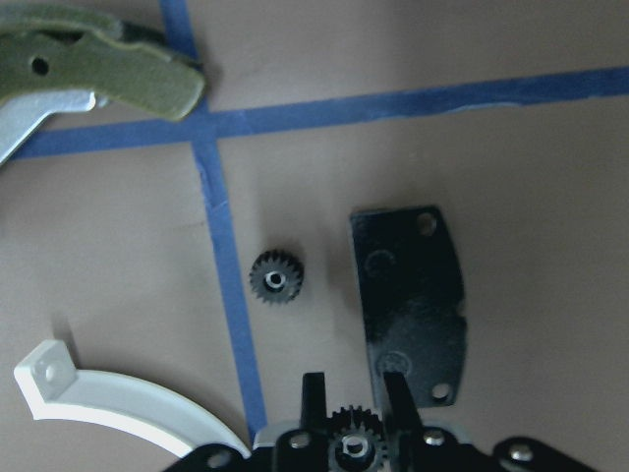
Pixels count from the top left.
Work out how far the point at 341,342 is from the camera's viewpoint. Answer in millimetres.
It's about 201 millimetres away.
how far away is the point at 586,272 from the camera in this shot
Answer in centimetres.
18.4 centimetres from the camera.
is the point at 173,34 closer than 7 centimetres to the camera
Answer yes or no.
no
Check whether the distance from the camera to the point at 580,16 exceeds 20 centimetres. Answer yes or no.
no
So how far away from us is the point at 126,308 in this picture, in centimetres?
20.3 centimetres or so.
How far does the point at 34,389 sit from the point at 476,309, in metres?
I get 0.187 metres.
